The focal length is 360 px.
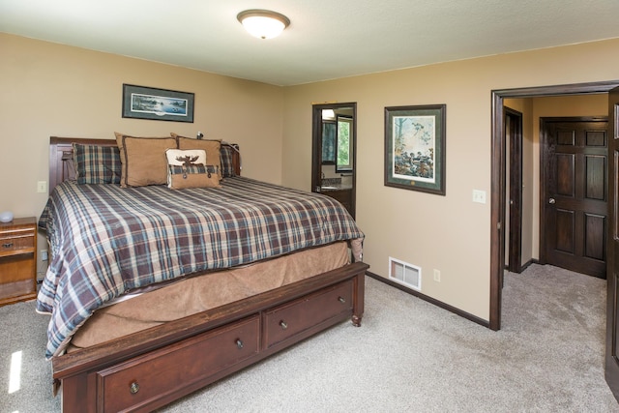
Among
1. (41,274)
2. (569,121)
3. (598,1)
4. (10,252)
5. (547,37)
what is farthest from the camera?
(569,121)

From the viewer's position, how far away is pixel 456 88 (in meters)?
3.21

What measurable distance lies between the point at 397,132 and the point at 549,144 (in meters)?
2.22

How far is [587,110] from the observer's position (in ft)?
13.6

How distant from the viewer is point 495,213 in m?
2.97

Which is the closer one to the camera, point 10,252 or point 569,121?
point 10,252

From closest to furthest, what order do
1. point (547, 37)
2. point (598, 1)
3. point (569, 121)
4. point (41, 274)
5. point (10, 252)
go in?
point (598, 1)
point (547, 37)
point (10, 252)
point (41, 274)
point (569, 121)

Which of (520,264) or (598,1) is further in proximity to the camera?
(520,264)

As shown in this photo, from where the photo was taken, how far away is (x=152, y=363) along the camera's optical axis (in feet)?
5.96

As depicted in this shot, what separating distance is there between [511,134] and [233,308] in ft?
12.3

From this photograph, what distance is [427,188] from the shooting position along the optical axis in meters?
3.48

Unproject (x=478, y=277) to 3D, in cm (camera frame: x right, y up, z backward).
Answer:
(148, -62, -312)

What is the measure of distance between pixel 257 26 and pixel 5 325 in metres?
2.93

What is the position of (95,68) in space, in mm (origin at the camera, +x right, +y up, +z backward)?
(-2145, 1385, -3561)

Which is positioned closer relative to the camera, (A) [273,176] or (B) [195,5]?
(B) [195,5]

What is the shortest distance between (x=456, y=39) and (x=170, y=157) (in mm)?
2631

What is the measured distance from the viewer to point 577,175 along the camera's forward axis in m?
4.30

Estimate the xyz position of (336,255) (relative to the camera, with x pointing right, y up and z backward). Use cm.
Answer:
(21, -38, -277)

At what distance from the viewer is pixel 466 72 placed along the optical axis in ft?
10.3

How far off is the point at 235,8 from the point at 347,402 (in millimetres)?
2510

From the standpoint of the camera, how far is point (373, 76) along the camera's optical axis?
3.94 m

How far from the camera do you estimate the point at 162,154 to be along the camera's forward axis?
3.48 meters

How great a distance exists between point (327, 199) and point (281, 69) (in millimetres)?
1953
